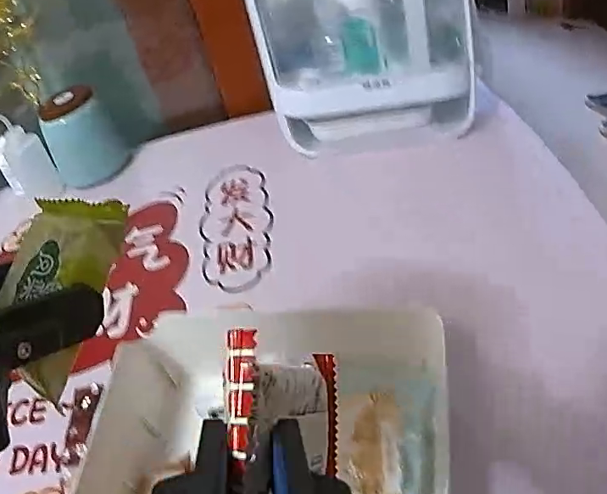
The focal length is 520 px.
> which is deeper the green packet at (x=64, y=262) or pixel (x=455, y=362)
Pixel (x=455, y=362)
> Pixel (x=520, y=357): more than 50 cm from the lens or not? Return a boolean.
False
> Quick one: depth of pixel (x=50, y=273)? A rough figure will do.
Approx. 0.16 m
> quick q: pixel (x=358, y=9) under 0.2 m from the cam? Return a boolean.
False
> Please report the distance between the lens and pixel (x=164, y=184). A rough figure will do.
Approx. 0.70 m
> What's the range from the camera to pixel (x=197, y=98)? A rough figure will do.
Approx. 0.81 m
